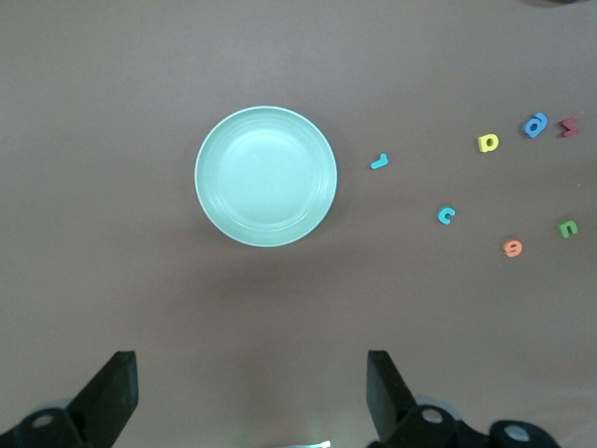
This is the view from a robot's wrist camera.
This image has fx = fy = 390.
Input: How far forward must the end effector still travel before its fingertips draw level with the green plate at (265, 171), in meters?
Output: Approx. 0.404 m.
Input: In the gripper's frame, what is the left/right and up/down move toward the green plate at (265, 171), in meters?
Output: Left by 0.009 m / up by 0.085 m.
